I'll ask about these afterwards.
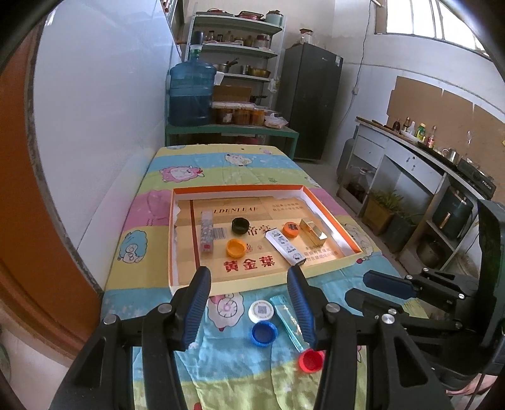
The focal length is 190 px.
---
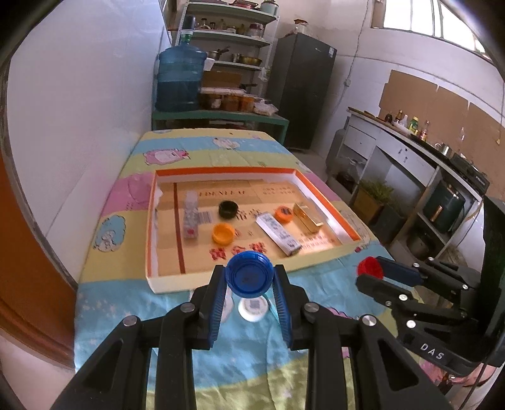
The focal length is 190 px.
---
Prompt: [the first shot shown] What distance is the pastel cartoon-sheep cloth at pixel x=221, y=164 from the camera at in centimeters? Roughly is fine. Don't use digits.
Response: fifty-seven centimetres

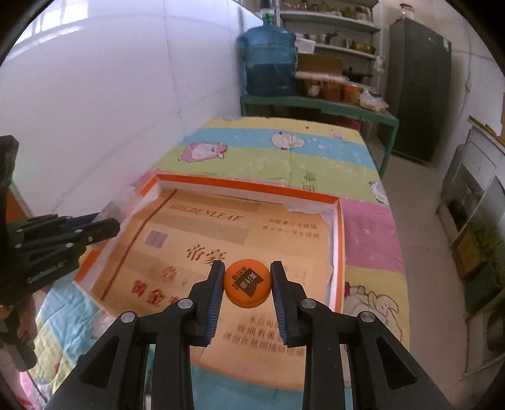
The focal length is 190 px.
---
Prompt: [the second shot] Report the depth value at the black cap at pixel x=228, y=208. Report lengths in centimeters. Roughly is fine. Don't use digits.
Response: thirty centimetres

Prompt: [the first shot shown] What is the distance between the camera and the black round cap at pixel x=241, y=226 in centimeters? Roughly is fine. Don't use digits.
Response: thirty-four centimetres

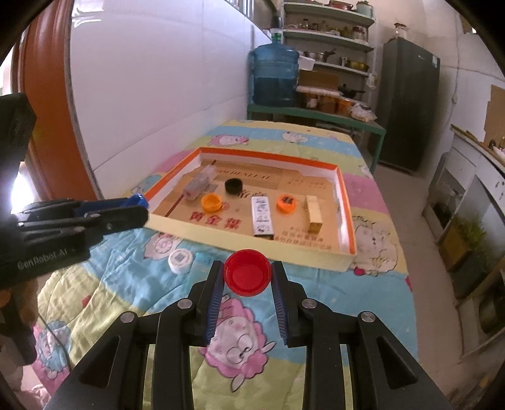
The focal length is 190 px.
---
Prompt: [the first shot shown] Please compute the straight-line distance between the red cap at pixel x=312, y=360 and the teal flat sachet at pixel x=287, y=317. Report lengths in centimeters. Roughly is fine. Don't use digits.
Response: six centimetres

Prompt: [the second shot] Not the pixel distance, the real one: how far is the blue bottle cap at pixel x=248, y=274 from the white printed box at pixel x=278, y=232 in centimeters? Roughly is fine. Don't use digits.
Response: sixteen centimetres

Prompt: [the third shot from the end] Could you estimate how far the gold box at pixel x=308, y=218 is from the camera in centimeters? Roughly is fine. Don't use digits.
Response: thirty-one centimetres

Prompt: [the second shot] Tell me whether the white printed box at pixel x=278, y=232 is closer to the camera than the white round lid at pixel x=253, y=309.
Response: no

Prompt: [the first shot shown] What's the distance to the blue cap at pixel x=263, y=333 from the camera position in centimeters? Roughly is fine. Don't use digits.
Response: twenty centimetres

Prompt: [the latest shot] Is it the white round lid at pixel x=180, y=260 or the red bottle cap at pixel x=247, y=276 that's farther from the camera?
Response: the white round lid

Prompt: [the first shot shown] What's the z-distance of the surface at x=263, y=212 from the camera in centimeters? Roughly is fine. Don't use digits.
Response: thirty-nine centimetres

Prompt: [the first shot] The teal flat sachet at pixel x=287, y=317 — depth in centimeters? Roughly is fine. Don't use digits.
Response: twenty-one centimetres

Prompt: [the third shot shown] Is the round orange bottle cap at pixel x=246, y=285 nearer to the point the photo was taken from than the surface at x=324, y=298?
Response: yes

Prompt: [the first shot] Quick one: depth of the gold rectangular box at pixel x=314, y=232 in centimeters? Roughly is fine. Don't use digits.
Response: thirty-four centimetres

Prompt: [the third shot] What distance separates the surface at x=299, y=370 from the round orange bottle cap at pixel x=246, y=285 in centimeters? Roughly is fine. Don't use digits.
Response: eleven centimetres

